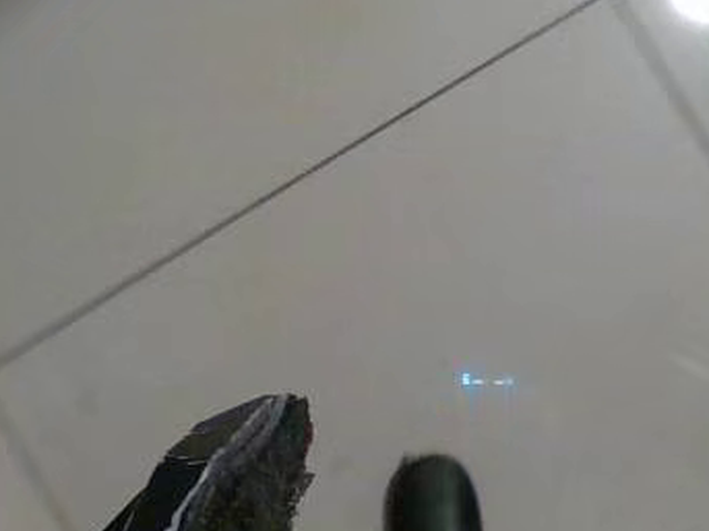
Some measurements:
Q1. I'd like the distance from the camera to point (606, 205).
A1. 64.4 centimeters

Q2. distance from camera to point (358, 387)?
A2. 64.8 centimeters

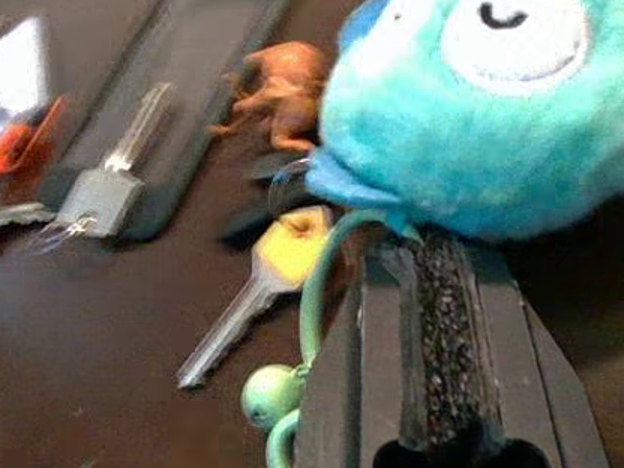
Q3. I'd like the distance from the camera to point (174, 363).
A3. 15.0 centimeters

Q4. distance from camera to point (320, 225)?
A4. 14.9 centimeters

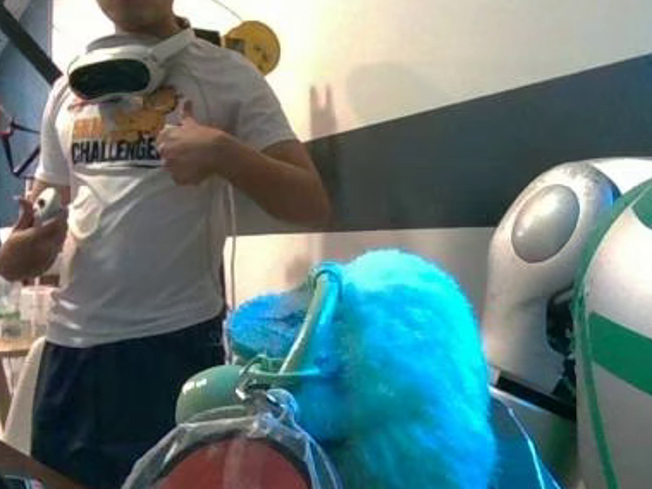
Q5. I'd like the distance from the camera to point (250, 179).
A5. 98.1 centimeters

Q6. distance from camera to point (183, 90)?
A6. 104.4 centimeters

